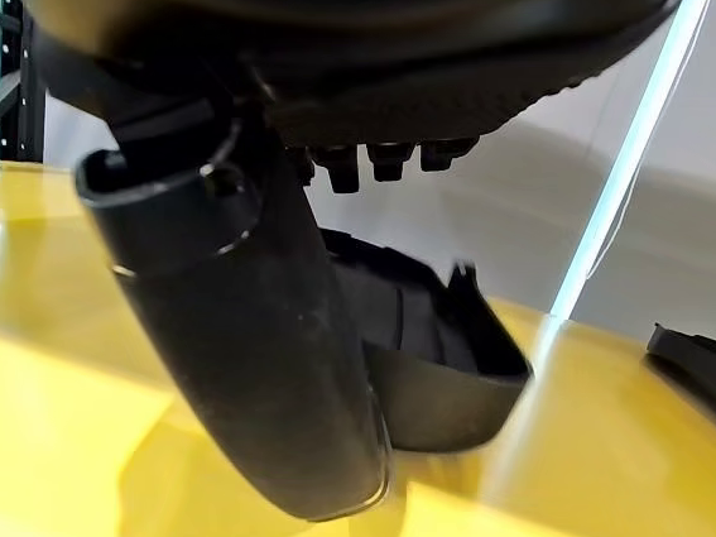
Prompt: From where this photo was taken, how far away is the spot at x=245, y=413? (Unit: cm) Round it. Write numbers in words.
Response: Seven centimetres.

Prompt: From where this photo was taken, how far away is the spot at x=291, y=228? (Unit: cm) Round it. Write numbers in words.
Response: Seven centimetres.

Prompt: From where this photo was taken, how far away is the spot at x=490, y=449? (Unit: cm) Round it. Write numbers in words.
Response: Fourteen centimetres.

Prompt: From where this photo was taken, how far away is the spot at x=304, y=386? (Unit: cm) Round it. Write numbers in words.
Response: Seven centimetres.

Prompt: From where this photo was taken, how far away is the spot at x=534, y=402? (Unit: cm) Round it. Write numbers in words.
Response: Twenty centimetres.

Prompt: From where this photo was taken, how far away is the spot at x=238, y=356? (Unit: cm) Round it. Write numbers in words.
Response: Six centimetres.

